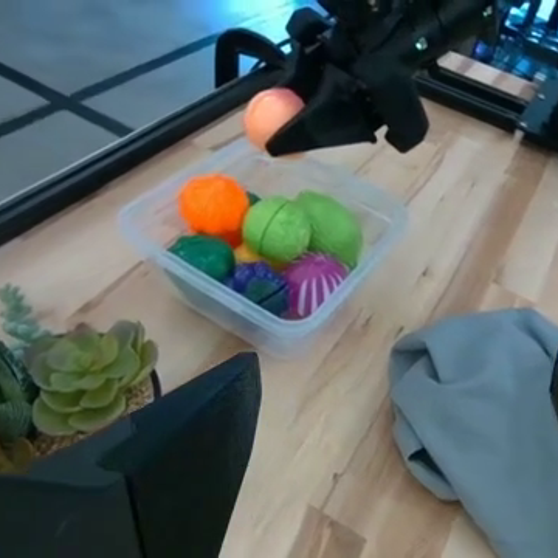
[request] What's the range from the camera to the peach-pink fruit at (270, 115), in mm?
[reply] 367 millimeters
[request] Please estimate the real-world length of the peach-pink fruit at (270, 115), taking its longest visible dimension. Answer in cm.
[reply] 4.7 centimeters
